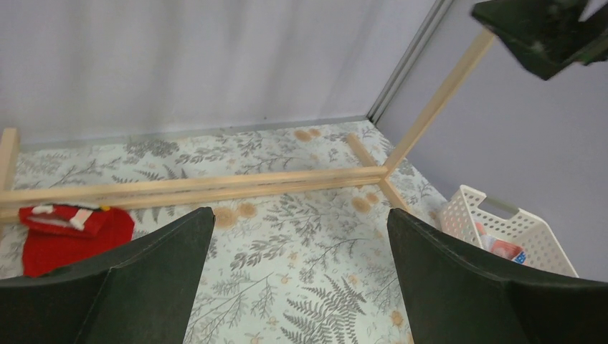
depth at the spot at pixel (161,142) = 0.514 m.
depth at the spot at pixel (31,102) = 0.400 m.
depth at the spot at pixel (19,186) = 0.377 m.
depth at the spot at pixel (437,265) = 0.095 m.
depth at the spot at pixel (109,130) = 0.487 m.
depth at the spot at pixel (533,71) = 0.254 m.
3D dist the spot at pixel (104,218) to the spot at pixel (437,265) = 0.385 m.
